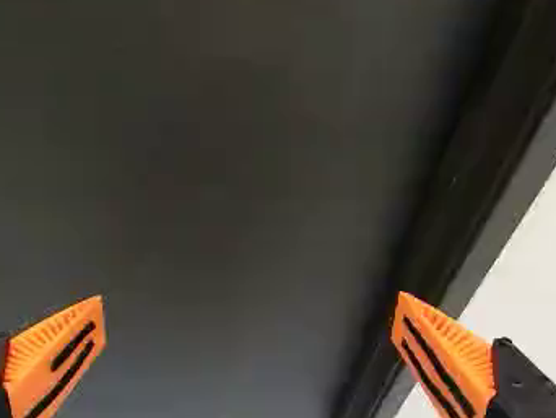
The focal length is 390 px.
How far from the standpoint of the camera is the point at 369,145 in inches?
17.09

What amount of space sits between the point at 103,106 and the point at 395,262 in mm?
423

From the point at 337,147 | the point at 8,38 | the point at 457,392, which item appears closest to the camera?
the point at 457,392

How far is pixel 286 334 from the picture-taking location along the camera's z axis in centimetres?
64.1

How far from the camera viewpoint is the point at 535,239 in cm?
47.1

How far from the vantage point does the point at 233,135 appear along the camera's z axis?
40.4cm

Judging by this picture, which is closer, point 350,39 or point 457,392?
point 457,392

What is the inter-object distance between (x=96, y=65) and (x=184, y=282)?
30.3 cm

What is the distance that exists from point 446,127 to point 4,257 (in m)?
0.550

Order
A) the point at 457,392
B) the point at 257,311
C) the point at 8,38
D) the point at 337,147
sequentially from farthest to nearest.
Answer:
the point at 257,311, the point at 337,147, the point at 8,38, the point at 457,392

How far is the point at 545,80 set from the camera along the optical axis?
33.3 centimetres

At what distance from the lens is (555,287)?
0.534m

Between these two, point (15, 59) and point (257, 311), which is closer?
point (15, 59)

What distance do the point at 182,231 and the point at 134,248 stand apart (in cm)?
6.9

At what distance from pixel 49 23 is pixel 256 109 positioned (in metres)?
0.196

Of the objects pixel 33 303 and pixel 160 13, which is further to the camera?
pixel 33 303

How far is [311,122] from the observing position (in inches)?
16.04

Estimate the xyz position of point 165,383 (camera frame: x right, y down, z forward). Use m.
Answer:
(-0.212, 0.323, 0.694)

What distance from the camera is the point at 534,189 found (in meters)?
0.386

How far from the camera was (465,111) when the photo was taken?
411 mm

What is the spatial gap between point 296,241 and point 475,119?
0.240 m

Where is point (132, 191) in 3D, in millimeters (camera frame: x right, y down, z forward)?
(-168, -20, 429)

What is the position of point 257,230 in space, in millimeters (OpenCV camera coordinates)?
(-28, 27, 491)
